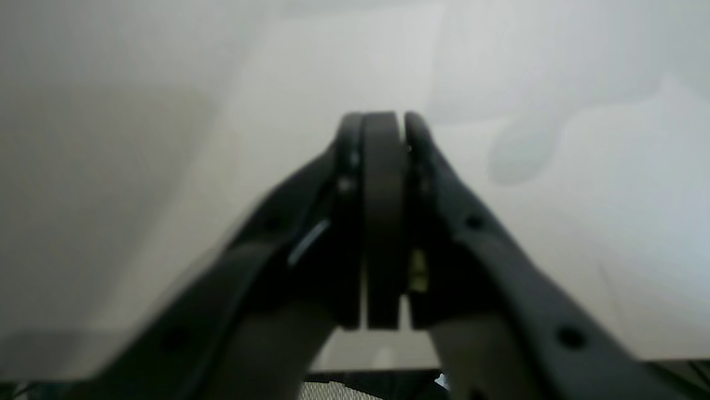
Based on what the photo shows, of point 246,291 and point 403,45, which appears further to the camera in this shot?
point 403,45

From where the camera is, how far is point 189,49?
0.150m

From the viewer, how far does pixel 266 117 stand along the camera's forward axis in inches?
5.96

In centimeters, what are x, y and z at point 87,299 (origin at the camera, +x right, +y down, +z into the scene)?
(-7.8, 2.9, 15.4)

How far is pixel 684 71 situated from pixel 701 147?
25 millimetres

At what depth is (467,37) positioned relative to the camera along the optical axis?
0.151m

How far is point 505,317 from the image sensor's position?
6.8 centimetres

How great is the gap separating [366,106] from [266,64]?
32 millimetres

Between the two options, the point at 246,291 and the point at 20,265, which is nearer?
the point at 246,291

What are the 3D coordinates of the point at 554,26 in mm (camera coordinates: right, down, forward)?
(62, -54, 151)

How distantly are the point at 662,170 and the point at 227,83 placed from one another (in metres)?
0.137

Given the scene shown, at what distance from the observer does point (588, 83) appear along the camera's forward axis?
15.2cm

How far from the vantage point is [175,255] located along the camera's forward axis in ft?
0.502

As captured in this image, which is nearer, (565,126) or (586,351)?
(586,351)

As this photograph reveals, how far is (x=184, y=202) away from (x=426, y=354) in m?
0.085

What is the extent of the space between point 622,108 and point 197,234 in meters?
0.135

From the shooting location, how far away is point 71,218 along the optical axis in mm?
152

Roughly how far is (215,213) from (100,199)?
3.4 centimetres

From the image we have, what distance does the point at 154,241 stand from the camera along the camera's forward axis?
0.501 feet

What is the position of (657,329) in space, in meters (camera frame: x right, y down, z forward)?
(0.095, 0.041, 0.156)

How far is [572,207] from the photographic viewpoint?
154 millimetres
